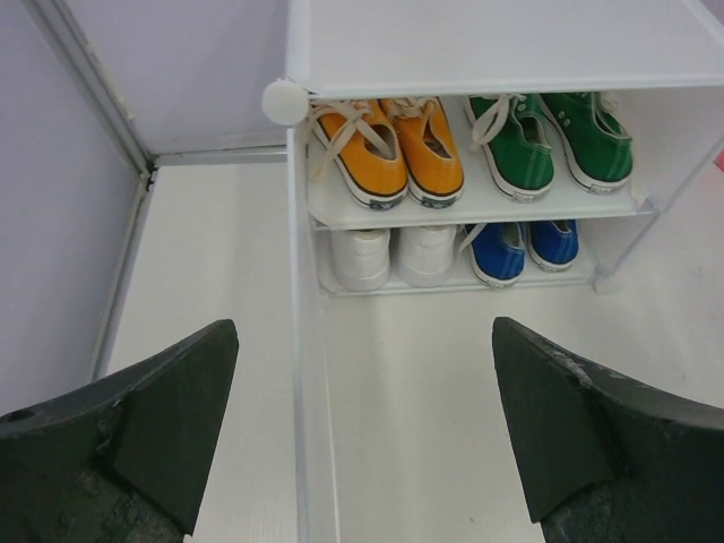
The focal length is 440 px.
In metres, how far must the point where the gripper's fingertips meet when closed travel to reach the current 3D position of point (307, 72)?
0.291

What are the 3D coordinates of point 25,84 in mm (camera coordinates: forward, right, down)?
(515, -405, -220)

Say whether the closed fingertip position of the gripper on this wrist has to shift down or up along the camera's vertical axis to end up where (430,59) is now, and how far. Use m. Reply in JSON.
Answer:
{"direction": "up", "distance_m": 0.202}

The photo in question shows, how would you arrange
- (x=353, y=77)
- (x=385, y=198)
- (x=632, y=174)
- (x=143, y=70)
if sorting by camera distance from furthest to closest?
(x=143, y=70)
(x=632, y=174)
(x=385, y=198)
(x=353, y=77)

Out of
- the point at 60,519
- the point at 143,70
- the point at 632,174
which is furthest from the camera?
the point at 143,70

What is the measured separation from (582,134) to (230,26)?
0.477 meters

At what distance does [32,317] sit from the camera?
52.0 cm

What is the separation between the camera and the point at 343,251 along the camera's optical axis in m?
0.550

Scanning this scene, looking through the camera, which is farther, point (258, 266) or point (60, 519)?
point (258, 266)

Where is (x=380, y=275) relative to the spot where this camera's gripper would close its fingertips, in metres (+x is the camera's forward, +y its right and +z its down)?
(0.431, 0.018, -0.013)

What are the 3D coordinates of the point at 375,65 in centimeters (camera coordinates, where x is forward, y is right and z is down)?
(37.6, 0.5, -17.6)

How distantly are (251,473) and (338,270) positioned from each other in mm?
264

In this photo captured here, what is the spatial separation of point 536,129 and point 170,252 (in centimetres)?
52.8

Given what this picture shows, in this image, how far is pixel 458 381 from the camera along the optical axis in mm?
556

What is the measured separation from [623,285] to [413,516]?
427 millimetres

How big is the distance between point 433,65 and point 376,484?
43.7 centimetres

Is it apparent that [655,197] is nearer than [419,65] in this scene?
No

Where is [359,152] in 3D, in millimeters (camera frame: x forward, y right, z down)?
(485, -10, -130)

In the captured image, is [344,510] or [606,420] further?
[344,510]

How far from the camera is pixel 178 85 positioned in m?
0.662

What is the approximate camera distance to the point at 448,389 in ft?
1.807

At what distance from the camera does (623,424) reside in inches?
2.66

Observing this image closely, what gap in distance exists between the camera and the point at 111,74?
0.639m

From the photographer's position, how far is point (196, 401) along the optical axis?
0.118 metres

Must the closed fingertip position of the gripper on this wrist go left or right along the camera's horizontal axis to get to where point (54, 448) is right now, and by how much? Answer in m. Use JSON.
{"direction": "left", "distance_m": 0.046}

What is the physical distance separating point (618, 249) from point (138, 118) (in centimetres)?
74.6

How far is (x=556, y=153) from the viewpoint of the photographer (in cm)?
55.2
